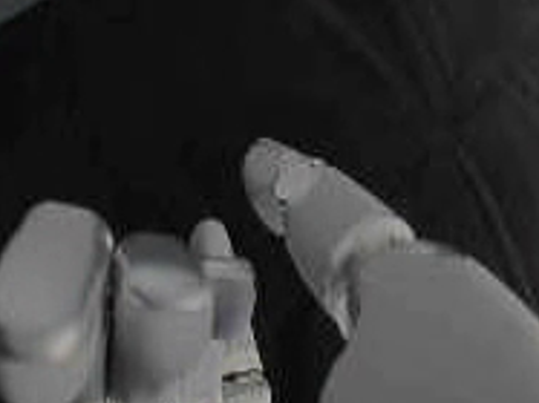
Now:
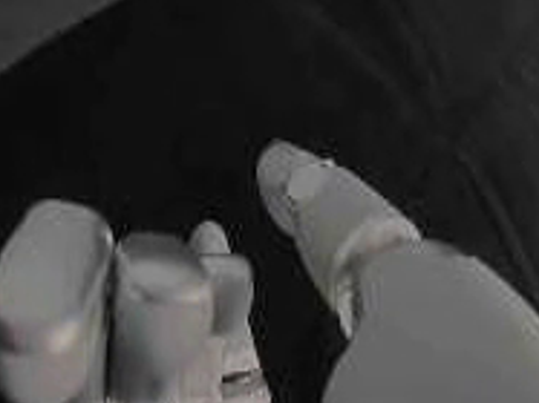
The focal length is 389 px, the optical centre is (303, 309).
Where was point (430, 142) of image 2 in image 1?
[428, 135]
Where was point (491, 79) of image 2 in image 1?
[492, 78]
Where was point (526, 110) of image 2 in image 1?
[525, 113]
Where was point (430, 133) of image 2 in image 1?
[428, 127]
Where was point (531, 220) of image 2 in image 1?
[526, 221]
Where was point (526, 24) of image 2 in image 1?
[529, 28]
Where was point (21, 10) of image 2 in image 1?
out of view
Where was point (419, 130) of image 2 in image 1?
[417, 123]
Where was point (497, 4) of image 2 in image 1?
[501, 6]
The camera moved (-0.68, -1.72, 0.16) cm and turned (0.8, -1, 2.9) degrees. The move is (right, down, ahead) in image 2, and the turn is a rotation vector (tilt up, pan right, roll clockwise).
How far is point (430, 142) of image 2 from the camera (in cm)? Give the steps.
Same point in image 1: (428, 135)
Lens distortion: too large to triangulate
Estimated depth ≈ 86.1 cm
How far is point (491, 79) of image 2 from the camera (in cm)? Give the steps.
Same point in image 1: (492, 78)
Lens distortion: too large to triangulate
Estimated depth ≈ 105.2 cm
